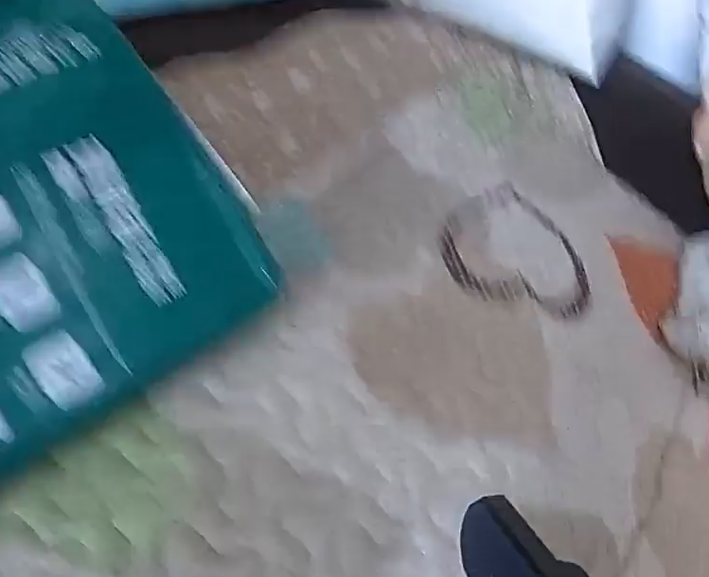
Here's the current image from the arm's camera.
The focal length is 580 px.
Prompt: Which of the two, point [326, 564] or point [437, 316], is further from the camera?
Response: Point [437, 316]

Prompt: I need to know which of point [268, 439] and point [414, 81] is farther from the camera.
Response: Point [414, 81]

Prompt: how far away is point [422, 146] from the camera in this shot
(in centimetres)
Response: 39.5 cm

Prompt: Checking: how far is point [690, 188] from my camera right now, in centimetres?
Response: 43.4 cm

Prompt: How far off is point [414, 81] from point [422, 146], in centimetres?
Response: 5.3 cm

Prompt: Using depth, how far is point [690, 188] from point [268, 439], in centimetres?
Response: 41.5 cm

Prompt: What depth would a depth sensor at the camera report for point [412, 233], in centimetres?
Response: 33.1 cm

